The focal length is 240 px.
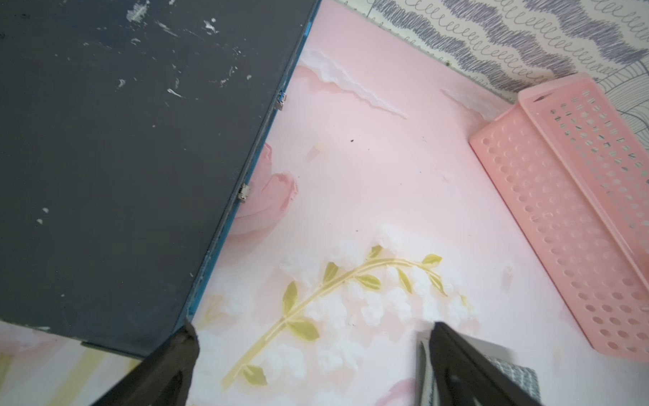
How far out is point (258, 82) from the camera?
0.738ft

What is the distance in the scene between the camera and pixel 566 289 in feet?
1.09

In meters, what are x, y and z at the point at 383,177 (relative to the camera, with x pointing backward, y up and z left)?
(-0.300, 0.029, -0.072)

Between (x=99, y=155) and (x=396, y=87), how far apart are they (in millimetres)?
359

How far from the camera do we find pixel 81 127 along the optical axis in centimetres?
15.8

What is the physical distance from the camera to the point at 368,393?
0.21 meters

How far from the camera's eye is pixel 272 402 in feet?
0.61

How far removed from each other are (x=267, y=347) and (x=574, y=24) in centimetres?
59.3

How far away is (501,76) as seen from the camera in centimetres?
47.0

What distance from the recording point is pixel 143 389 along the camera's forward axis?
65 mm

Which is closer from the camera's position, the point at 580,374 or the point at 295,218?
the point at 295,218

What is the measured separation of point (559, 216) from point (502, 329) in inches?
5.88

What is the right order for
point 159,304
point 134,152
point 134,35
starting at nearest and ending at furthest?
1. point 159,304
2. point 134,152
3. point 134,35

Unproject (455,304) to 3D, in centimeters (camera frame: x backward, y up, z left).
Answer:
(-27.7, -10.5, -14.6)

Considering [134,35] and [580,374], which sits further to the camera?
[580,374]

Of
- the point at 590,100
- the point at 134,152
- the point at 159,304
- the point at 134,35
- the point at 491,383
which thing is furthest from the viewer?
the point at 590,100

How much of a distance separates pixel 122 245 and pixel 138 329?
0.157 feet

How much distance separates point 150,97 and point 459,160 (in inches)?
14.91

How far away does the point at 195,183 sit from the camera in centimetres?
17.5

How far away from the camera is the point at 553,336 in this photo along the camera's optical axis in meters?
0.31

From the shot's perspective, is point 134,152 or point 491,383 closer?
point 491,383

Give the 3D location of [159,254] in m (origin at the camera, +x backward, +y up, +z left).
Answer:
(-0.149, -0.031, 0.106)

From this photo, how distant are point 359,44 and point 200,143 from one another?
0.984ft
